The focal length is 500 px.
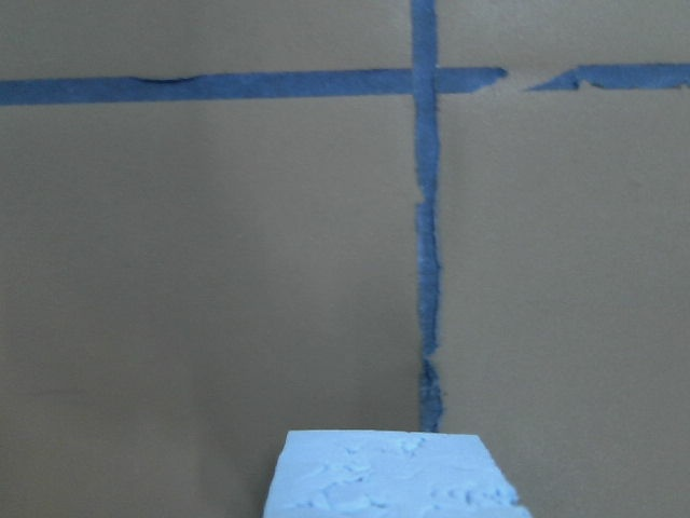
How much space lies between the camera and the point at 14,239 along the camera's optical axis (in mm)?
196

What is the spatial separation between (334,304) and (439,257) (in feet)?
0.149

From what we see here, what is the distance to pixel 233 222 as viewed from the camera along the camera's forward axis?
19.7cm

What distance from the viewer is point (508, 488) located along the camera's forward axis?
0.448ft

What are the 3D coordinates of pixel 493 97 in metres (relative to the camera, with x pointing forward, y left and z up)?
(0.199, -0.059, 0.065)

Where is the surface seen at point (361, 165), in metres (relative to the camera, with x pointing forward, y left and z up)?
(0.197, -0.007, 0.038)

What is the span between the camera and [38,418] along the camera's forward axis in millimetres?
196

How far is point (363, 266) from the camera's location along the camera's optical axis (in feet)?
0.647

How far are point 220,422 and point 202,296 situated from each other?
1.98 inches

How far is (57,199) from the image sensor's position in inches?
7.74

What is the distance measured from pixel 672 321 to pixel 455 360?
0.287 ft

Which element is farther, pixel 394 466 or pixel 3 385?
pixel 3 385

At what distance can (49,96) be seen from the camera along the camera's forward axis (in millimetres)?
197

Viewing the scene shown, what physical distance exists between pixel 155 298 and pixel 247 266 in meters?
0.038

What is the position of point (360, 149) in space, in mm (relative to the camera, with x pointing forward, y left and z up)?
(197, -6, 44)

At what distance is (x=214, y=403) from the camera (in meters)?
0.197

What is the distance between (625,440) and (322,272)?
13.8 cm

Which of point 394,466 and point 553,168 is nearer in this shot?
point 394,466

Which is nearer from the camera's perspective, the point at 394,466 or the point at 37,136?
the point at 394,466

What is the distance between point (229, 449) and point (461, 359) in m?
0.098

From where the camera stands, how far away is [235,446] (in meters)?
0.197
